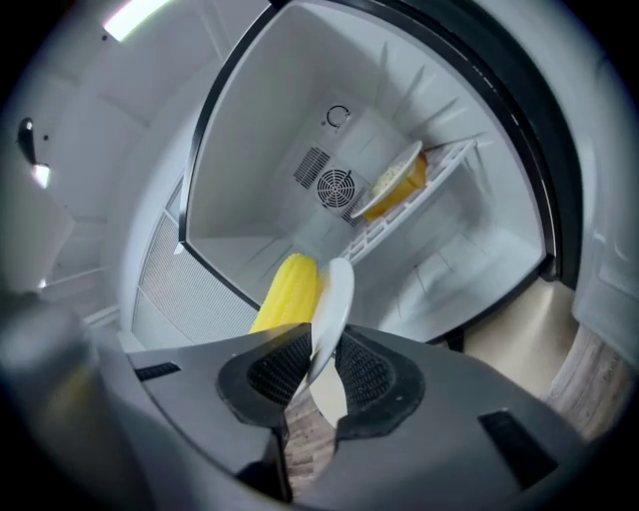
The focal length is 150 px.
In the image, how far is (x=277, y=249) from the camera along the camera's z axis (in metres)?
0.342

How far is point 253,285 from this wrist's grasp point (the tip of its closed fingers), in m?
0.180

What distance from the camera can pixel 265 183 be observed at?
1.045 ft

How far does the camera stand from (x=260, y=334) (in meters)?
0.082

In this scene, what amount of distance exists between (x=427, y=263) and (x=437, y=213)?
11.1 cm

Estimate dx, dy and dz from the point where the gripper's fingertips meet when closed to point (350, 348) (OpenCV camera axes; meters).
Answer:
(0.026, 0.009, -0.021)

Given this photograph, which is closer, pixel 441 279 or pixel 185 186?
pixel 185 186

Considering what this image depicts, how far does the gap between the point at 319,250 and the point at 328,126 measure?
28.8cm

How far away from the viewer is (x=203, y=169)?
0.150 meters

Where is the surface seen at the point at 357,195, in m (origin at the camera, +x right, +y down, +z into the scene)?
(0.078, -0.118, 0.303)

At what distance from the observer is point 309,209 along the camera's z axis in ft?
1.161

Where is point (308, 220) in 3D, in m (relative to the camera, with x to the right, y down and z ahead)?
(-0.031, -0.077, 0.368)

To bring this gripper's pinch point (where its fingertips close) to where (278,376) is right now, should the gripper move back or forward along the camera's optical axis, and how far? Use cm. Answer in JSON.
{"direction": "back", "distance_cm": 3.7}

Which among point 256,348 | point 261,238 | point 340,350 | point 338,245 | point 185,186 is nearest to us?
point 256,348

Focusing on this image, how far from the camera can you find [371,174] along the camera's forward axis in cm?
27.9

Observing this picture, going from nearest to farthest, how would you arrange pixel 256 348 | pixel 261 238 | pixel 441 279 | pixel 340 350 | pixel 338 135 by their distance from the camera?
pixel 256 348 → pixel 340 350 → pixel 441 279 → pixel 338 135 → pixel 261 238

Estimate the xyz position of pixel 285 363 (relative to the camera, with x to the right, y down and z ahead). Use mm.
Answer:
(-21, 66, 76)

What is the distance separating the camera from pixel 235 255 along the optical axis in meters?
0.263

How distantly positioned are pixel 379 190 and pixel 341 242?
0.641 ft

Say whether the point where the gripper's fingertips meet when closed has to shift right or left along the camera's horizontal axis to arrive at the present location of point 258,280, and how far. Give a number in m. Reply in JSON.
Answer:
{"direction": "left", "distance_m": 0.106}

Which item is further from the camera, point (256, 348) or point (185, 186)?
point (185, 186)

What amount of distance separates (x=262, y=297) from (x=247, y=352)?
0.197 metres

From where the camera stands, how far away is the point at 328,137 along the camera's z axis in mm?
265

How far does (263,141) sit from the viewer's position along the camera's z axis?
211 millimetres

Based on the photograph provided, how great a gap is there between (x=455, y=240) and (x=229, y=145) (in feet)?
1.363

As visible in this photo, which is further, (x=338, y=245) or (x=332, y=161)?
(x=338, y=245)

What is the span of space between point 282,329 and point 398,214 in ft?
0.548
